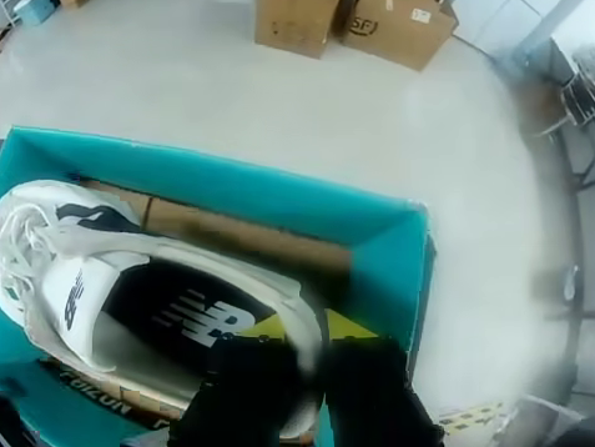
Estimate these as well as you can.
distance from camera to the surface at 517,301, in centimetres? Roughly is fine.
Its depth is about 115 centimetres.
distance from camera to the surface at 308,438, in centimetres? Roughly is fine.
Maybe 25 centimetres.
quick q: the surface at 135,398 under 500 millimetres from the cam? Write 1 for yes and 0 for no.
1
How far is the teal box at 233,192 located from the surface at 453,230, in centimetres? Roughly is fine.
About 131 centimetres.
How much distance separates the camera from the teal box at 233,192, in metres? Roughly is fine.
Around 0.21 metres.
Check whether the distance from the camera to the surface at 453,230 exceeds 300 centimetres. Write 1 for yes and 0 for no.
0
